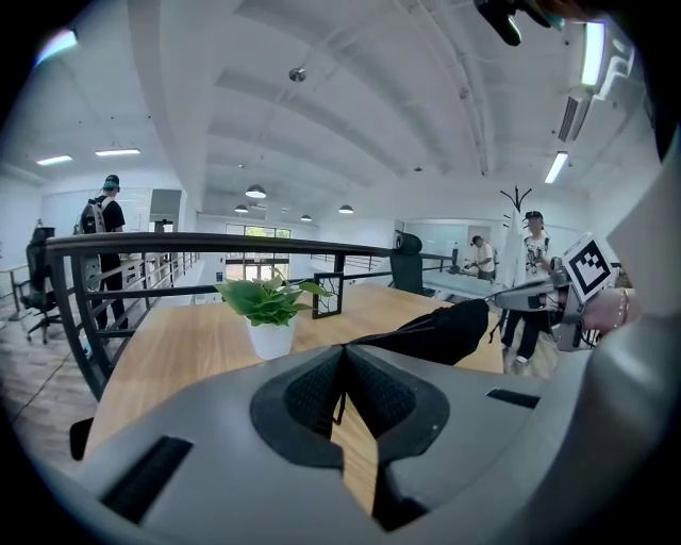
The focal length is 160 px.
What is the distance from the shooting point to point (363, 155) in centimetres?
383.5

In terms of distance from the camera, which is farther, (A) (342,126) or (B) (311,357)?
(A) (342,126)

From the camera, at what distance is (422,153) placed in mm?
3253

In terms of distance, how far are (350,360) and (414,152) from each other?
15.555 feet

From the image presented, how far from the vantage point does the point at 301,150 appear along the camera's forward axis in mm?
3551

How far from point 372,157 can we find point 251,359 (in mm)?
4892

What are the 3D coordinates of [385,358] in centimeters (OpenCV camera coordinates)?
(2.6, 5.2, 8.4)

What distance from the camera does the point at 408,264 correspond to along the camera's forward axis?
3.724 feet

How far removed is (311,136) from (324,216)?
354.0 cm

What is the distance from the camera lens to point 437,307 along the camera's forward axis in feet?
2.289

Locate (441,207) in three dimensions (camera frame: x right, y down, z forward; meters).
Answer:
(2.893, -1.811, 4.074)

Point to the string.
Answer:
(339, 407)

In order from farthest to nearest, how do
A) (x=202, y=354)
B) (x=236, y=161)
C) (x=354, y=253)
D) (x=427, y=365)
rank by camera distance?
(x=236, y=161) → (x=354, y=253) → (x=202, y=354) → (x=427, y=365)

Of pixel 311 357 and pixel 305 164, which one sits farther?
pixel 305 164

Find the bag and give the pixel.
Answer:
(436, 330)

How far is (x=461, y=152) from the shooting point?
109.00 inches

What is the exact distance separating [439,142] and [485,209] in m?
2.126

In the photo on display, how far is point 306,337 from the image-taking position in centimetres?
39.7

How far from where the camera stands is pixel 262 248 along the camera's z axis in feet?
2.318
